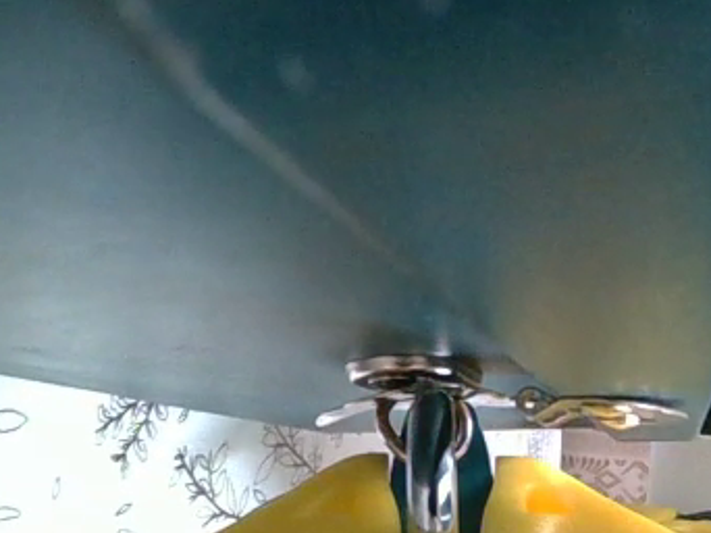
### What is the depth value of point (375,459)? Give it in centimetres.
9.2 cm

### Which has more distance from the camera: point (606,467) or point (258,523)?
Point (606,467)

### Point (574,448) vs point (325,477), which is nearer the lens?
Point (325,477)

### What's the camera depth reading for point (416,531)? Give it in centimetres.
7.7 cm

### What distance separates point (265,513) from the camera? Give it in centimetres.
8.1 cm

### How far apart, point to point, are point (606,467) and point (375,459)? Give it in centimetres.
56.9 cm

